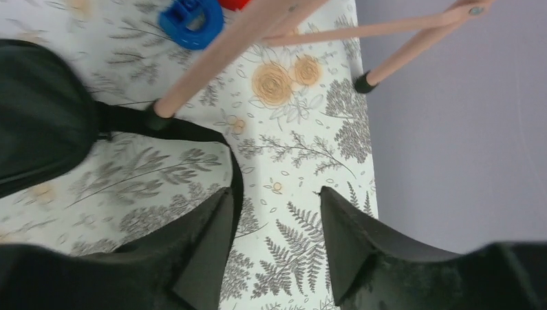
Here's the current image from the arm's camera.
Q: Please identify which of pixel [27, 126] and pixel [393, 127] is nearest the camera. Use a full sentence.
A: Out of pixel [27, 126] and pixel [393, 127], closest to the camera is pixel [27, 126].
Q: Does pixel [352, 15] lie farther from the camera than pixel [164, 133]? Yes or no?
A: Yes
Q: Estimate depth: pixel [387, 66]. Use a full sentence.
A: As far as I can tell, pixel [387, 66] is 259 mm from the camera.
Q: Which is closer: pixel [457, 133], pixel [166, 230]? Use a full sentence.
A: Weighing pixel [457, 133] against pixel [166, 230] for camera distance, the nearer is pixel [166, 230].
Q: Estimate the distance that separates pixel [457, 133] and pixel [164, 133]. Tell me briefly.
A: As the crow flies, pixel [457, 133] to pixel [164, 133] is 249 mm.
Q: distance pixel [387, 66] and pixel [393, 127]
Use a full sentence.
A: A straight line from pixel [387, 66] to pixel [393, 127] would be 81 mm long.
